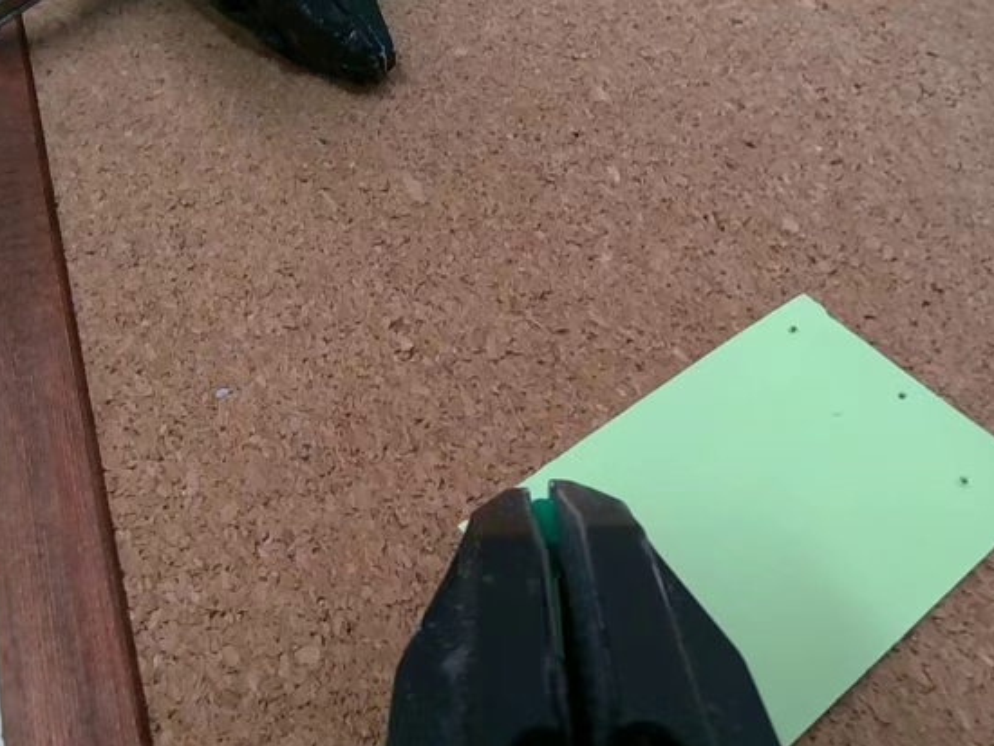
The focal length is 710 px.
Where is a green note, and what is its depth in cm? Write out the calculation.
Position in the image: (814, 492)
Endpoints: (680, 376), (921, 616)
Size in the image = √((921 − 680)² + (616 − 376)²) = 340 px
Actual size ≈ 5.0 cm
Distance = focal length × actual size ÷ size in the image = 710 × 5.0 ÷ 340 = 10.4 cm
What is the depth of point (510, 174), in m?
0.146
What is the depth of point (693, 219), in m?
0.138
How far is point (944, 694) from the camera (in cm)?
9.5
